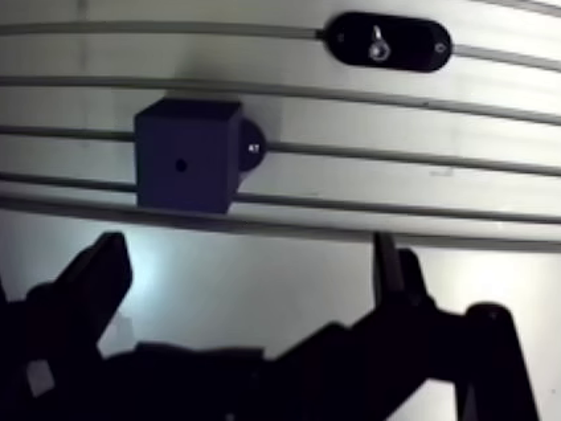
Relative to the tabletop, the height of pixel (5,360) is 0.338 m.
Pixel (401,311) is 0.328 m above the tabletop.
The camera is 0.430 m above the tabletop.
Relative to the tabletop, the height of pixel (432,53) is 0.016 m.
